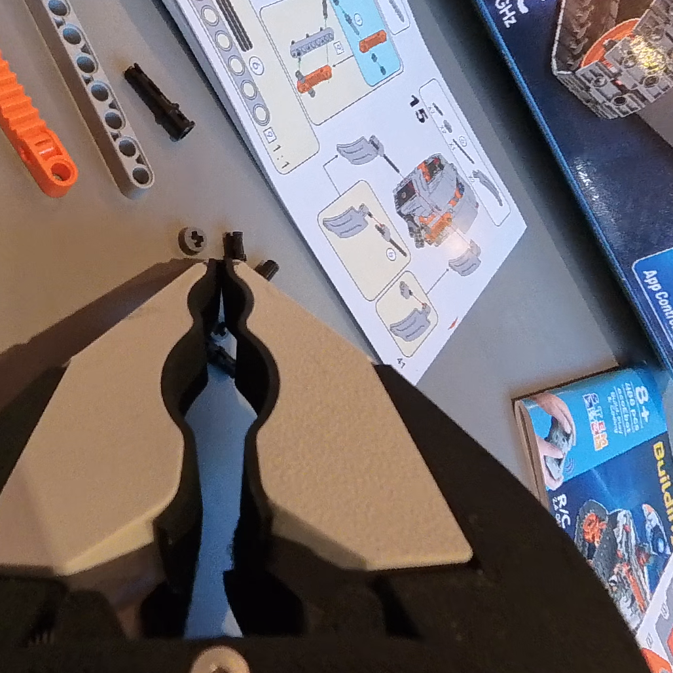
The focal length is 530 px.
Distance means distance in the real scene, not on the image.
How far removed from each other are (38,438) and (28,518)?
0.047 ft

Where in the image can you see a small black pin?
(234, 245)

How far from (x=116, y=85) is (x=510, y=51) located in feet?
0.60

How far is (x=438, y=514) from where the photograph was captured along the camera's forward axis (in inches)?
2.97

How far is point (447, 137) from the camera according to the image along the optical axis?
242 mm

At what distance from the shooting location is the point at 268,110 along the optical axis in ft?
0.55

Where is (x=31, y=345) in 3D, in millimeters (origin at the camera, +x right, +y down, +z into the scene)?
(-72, 2, 112)

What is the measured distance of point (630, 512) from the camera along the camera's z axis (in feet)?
0.93

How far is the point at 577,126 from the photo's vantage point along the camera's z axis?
255 mm

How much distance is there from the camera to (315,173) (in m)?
0.18

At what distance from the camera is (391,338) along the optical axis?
0.642 feet

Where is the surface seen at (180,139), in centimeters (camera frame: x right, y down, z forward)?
(-4.6, -5.8, 14.5)

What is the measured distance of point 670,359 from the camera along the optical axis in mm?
292
